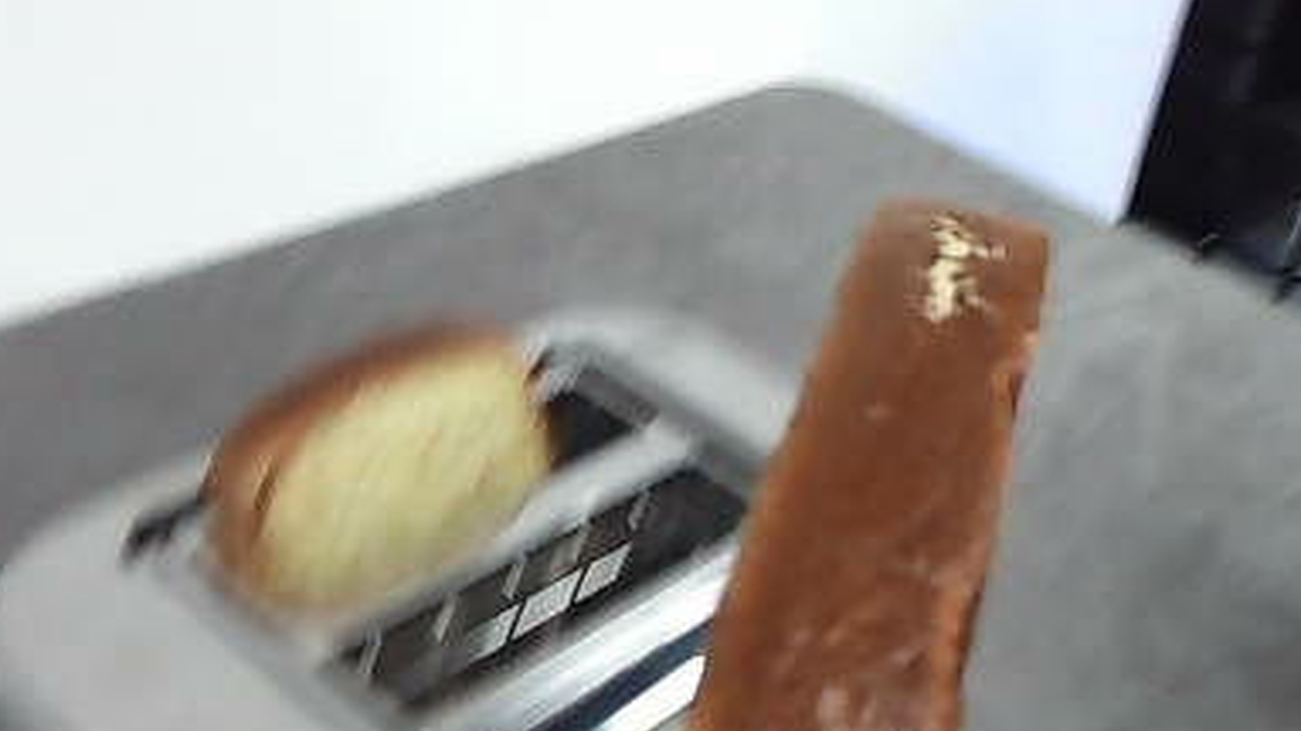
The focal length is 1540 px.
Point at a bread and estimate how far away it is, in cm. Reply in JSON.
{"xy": [395, 457], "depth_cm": 42.0}
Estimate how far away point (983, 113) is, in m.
1.47
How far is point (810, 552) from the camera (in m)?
0.10
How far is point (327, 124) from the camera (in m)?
0.86
